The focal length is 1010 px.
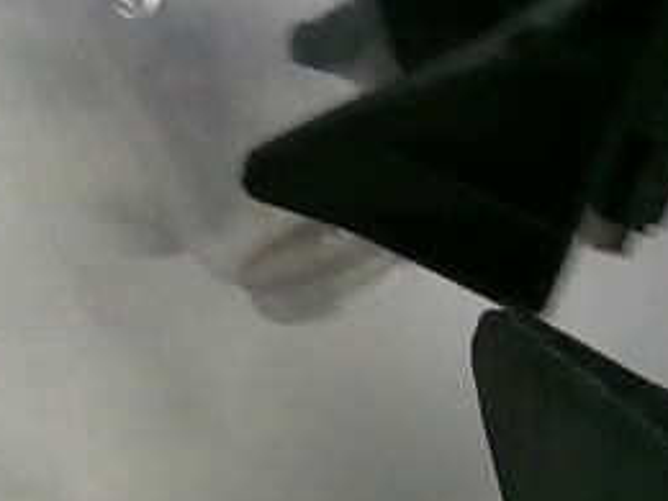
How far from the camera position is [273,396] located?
0.352 m

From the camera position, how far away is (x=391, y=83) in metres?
0.226

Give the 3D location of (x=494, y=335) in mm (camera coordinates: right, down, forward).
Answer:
(23, 12, 150)

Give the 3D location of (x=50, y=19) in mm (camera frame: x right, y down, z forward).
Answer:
(-86, -70, 295)

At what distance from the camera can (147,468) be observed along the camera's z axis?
319 millimetres

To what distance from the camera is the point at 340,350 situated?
372 mm

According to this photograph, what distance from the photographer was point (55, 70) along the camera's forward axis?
29.6 centimetres

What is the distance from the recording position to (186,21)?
1.022 ft

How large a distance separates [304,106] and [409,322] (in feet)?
0.375

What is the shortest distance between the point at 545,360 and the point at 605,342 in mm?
365

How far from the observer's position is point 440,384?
16.01 inches

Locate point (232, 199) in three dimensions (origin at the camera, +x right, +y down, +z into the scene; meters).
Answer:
(-0.030, -0.015, 0.295)

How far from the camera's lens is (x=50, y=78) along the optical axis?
29.5cm

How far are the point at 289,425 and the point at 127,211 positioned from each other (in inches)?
3.87

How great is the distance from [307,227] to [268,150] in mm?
50

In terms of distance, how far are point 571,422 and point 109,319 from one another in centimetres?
21.5

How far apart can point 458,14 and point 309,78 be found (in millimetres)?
53

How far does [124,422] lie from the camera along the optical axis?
1.026 ft
